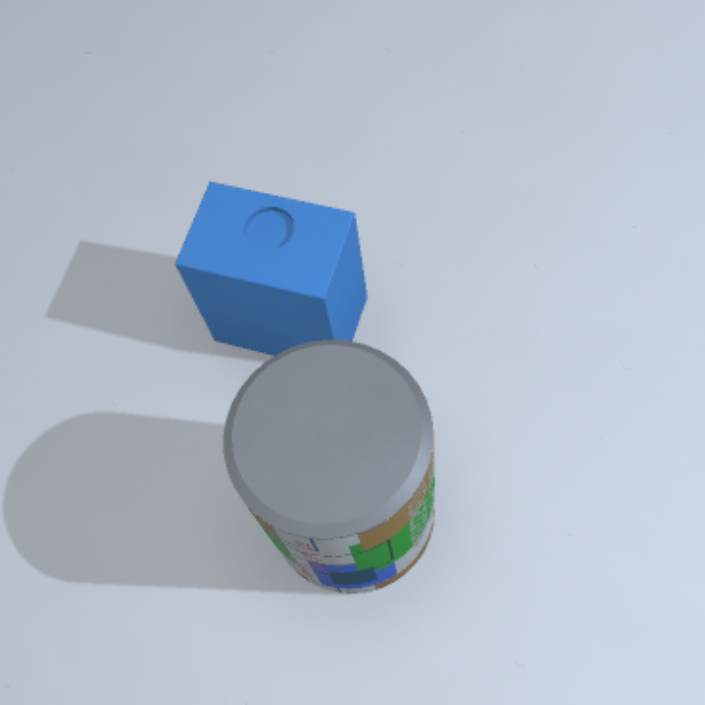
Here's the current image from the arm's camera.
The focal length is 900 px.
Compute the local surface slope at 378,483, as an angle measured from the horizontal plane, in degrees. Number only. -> 0
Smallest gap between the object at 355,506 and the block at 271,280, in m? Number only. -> 0.035
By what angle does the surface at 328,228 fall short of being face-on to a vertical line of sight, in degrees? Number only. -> 0
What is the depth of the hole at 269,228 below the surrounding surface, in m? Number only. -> 0.003
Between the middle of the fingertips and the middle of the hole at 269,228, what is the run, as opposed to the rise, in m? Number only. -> 0.219
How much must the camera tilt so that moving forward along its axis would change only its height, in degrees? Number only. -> 26
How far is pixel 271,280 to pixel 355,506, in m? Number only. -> 0.121
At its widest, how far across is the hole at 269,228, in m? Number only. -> 0.022
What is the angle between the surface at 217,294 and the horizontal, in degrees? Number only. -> 90
